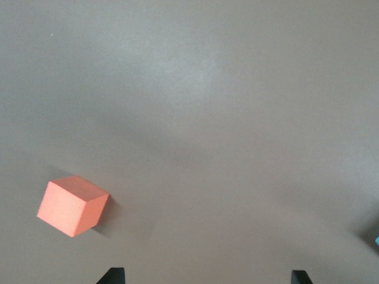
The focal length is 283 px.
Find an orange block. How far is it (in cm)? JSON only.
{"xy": [71, 206], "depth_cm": 39.4}
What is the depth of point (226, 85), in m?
0.396
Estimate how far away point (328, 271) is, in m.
0.416
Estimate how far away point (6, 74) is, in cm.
44.1
